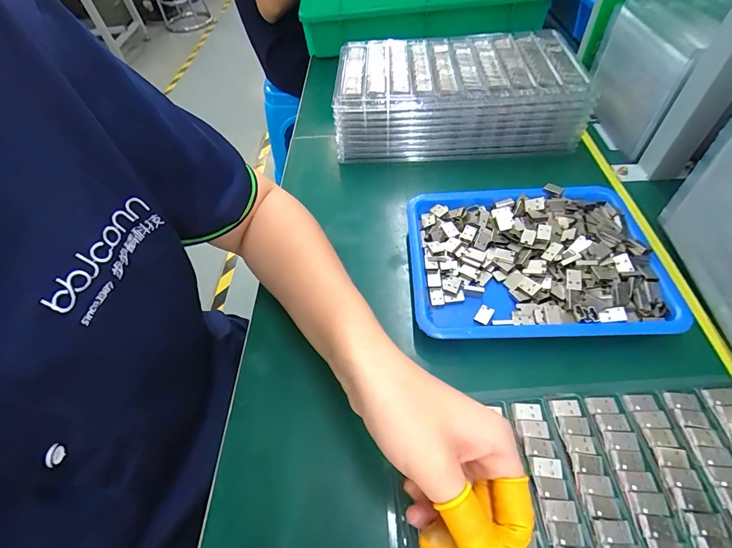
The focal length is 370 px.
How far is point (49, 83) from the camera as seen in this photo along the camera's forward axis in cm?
17.3

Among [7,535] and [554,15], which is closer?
[7,535]

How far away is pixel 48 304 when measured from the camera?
18.2cm

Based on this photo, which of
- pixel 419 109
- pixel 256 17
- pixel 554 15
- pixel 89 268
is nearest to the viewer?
pixel 89 268

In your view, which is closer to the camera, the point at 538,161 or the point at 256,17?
the point at 538,161

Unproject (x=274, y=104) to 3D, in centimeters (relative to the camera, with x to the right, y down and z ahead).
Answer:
(-31.9, -58.9, 128.4)

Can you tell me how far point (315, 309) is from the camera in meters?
0.245

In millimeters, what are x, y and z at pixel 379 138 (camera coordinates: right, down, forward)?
(17, -171, 465)

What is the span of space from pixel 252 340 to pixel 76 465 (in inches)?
5.82

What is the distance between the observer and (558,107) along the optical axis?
0.419m

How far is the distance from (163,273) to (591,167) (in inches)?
18.56

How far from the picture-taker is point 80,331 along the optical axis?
0.195 meters

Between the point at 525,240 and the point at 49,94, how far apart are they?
0.357 meters

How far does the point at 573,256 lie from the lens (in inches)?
12.83

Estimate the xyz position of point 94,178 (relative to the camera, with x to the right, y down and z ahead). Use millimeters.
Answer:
(-145, -51, 197)

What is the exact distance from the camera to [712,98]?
1.175ft

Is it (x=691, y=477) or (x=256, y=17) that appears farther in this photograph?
(x=256, y=17)

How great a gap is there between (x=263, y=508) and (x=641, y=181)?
1.619 ft

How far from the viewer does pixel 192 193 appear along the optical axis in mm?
266

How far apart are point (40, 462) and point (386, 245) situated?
303mm

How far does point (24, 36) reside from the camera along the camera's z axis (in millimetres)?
164

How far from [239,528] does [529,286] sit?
290mm

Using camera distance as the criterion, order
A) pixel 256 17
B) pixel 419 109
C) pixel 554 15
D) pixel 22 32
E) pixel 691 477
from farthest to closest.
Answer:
pixel 256 17 → pixel 554 15 → pixel 419 109 → pixel 691 477 → pixel 22 32
